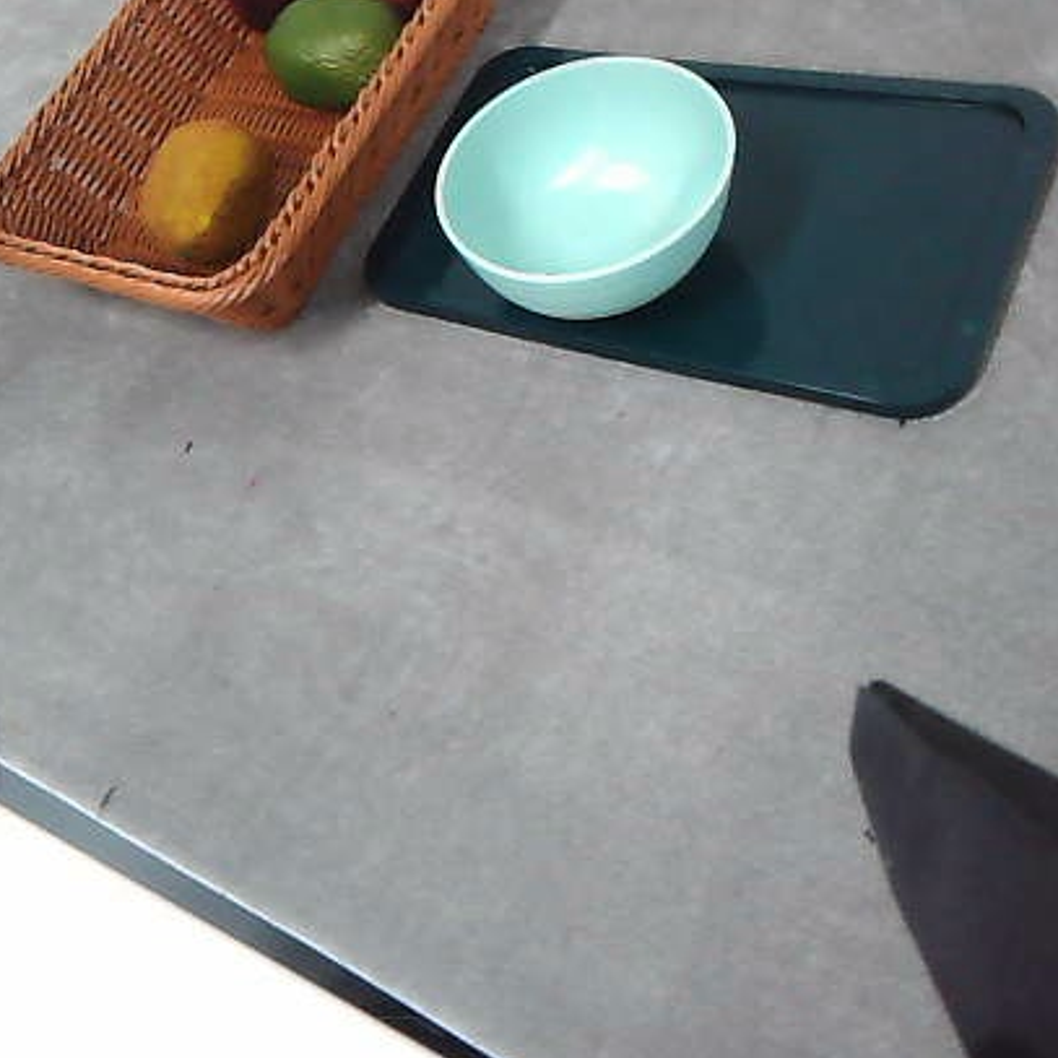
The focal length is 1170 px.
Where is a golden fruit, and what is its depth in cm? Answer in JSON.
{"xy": [206, 191], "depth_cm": 54.1}
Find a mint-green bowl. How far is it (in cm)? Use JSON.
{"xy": [586, 185], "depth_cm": 52.1}
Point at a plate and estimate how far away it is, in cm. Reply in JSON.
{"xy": [895, 214], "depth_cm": 47.3}
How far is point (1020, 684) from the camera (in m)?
0.369
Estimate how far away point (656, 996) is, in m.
0.356
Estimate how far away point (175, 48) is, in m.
0.639
